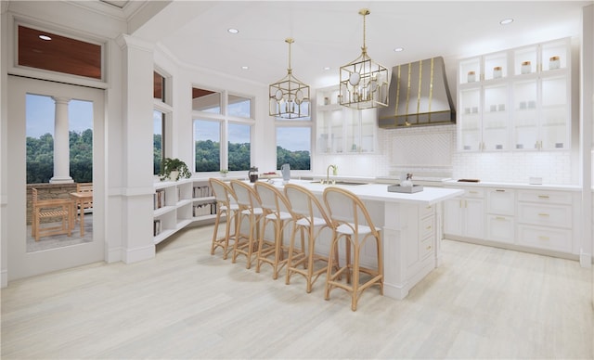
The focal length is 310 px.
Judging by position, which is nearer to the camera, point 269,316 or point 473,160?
point 269,316

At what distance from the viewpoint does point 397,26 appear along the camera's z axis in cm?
423

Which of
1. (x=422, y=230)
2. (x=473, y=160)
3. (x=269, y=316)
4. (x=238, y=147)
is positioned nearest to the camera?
(x=269, y=316)

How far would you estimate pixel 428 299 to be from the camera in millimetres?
2781

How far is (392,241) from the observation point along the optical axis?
2.78m

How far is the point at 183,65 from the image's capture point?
19.0 ft

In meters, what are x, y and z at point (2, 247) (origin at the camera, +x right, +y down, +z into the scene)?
(-3.06, 0.70, 3.17)

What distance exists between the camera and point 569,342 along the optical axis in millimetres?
2107

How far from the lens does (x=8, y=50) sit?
3.15 m

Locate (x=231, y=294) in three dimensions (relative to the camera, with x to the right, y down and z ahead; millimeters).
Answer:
(-624, 1093, 2912)

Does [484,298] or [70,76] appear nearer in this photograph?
[484,298]

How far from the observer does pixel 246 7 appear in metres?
3.70

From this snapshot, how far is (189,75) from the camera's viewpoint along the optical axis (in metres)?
5.98

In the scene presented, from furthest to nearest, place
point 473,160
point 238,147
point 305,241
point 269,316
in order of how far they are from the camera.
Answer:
point 238,147 > point 473,160 > point 305,241 > point 269,316

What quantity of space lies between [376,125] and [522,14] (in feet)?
9.70

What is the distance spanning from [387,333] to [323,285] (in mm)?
959

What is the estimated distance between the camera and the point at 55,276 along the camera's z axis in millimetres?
3400

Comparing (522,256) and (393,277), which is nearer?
(393,277)

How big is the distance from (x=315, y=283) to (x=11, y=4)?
167 inches

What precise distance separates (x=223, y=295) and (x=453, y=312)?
203cm

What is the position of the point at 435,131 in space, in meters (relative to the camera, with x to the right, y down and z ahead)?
(2.60, -0.91, 5.73)

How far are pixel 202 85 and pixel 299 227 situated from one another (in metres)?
4.31

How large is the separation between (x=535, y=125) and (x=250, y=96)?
5440 mm
